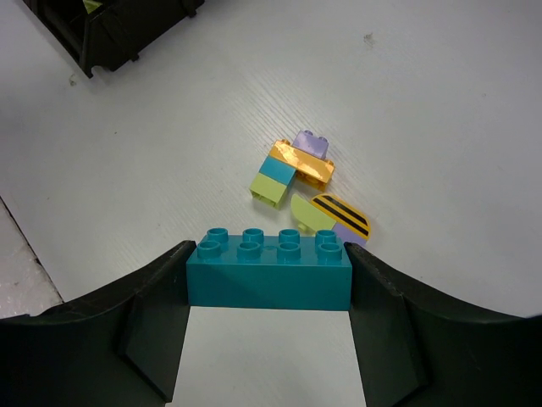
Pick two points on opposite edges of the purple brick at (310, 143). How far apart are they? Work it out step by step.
Actual size ≈ 3.2 cm
Opposite edges: (296, 137), (326, 150)
Size in the image = √((326 − 296)² + (150 − 137)²) = 33 px
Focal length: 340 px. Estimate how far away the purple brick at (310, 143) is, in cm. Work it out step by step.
Depth = focal length × actual size / size in the image = 340 × 3.2 / 33 = 33.0 cm
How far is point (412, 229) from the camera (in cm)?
32.6
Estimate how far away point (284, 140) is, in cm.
32.6
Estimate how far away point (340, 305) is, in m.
0.126
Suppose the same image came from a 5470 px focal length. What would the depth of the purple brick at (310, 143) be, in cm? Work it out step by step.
Depth = focal length × actual size / size in the image = 5470 × 3.2 / 33 = 530.4 cm
